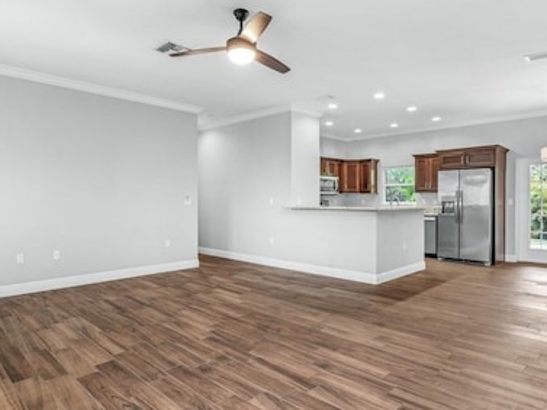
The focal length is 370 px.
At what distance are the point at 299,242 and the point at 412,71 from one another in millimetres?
3218

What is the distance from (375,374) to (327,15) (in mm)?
2949

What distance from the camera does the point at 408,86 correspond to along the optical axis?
5366 millimetres

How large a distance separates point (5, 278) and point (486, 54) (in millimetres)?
6359

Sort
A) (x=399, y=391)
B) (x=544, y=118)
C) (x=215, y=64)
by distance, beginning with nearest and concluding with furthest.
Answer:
(x=399, y=391), (x=215, y=64), (x=544, y=118)

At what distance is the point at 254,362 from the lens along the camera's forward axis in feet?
9.45

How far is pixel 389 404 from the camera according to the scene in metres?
2.26

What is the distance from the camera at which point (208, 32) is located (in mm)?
3649

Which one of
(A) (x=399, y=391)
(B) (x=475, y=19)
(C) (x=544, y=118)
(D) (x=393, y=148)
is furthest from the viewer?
(D) (x=393, y=148)

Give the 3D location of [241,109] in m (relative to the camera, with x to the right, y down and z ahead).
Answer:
(-0.58, -1.78, 6.89)

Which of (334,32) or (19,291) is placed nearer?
(334,32)

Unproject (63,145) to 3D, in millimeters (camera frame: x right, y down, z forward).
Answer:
(-2915, -836, 5274)

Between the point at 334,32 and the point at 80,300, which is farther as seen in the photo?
the point at 80,300

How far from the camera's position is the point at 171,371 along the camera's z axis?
9.07 ft

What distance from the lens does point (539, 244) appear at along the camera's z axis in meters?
7.03

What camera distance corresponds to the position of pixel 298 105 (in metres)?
6.51

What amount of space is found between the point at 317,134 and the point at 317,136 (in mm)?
55

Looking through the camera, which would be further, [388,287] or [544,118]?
[544,118]

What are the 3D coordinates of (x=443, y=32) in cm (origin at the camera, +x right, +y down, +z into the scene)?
(166, -169, 357)

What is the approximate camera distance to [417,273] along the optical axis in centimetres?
623

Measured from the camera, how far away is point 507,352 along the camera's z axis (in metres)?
2.99

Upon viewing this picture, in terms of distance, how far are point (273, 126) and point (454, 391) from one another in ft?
17.4

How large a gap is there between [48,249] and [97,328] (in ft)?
6.81
